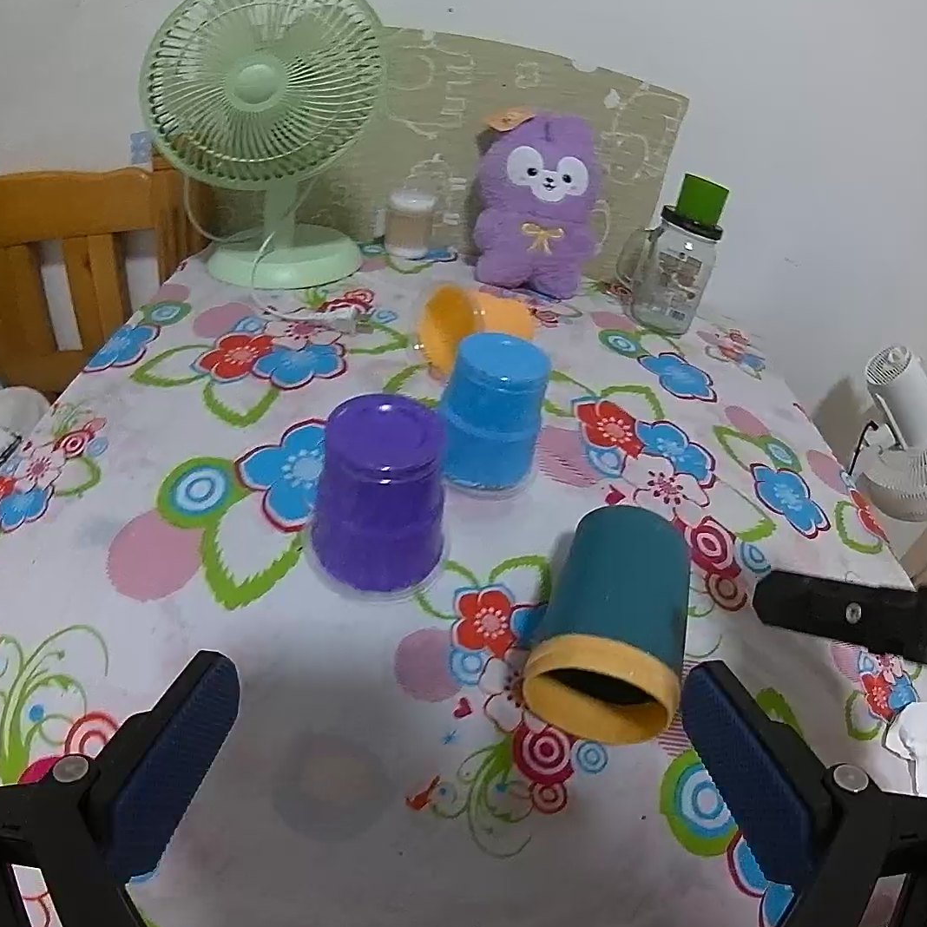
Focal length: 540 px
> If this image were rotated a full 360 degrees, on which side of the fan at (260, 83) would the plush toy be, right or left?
right
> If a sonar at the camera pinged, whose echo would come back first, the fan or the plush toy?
the fan
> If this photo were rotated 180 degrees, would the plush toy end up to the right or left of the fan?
left
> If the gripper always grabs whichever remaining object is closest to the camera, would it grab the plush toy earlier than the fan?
no
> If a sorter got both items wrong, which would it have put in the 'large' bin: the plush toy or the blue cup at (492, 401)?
the blue cup
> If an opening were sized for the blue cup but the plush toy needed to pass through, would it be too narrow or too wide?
too narrow
